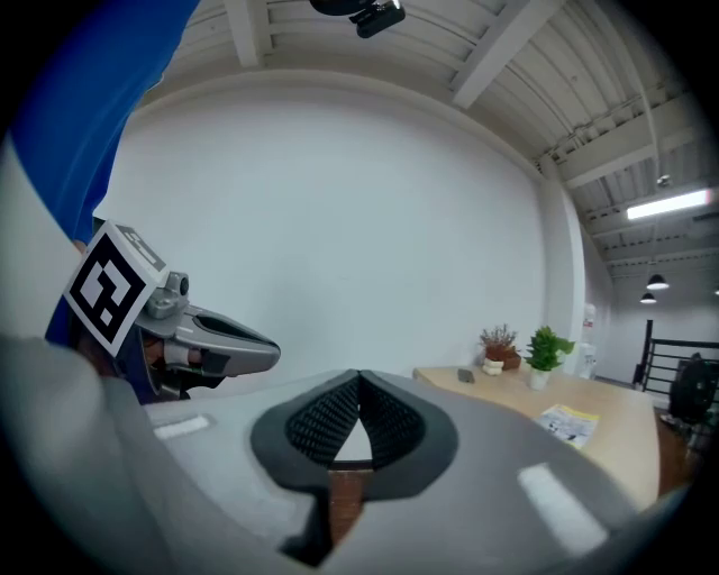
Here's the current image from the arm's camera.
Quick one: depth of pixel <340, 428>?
8.1cm

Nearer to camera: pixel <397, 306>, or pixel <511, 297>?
Pixel <397, 306>

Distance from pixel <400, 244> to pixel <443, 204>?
40.4cm

